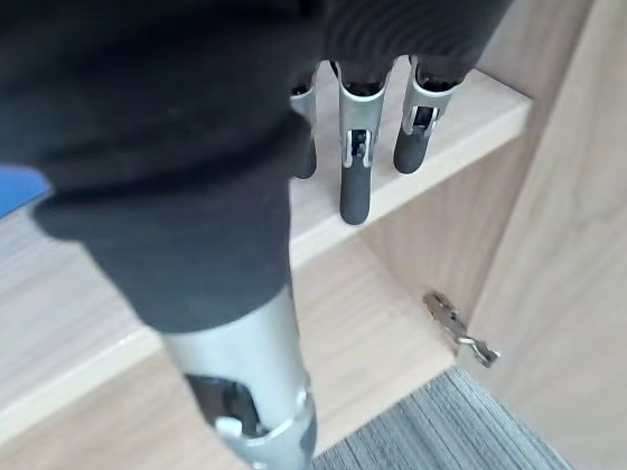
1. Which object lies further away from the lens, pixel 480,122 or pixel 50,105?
Pixel 480,122
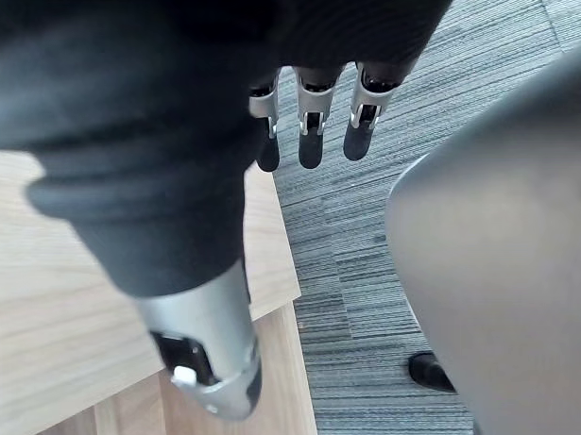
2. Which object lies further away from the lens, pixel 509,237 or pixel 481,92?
Pixel 481,92
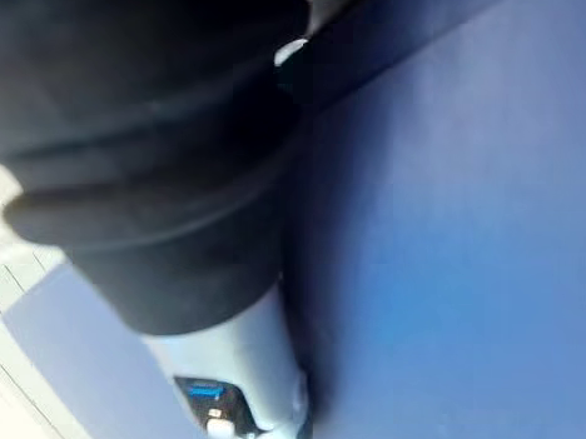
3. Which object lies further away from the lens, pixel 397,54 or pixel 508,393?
Pixel 508,393
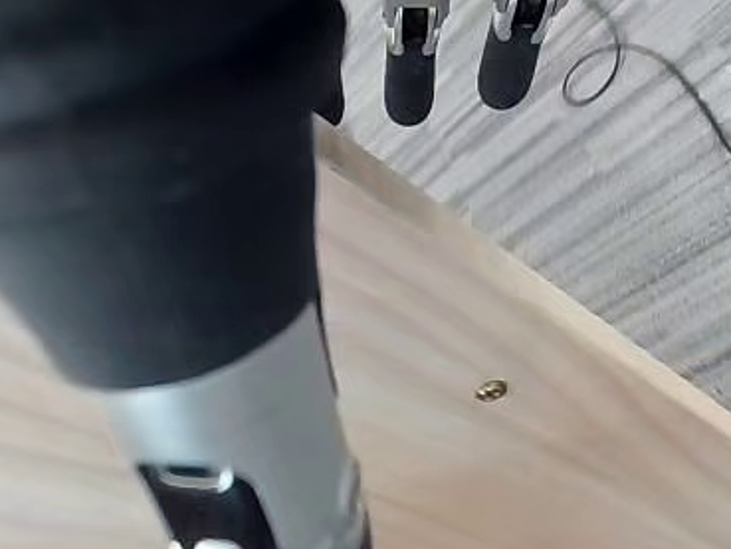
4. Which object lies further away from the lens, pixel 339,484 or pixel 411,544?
Pixel 411,544
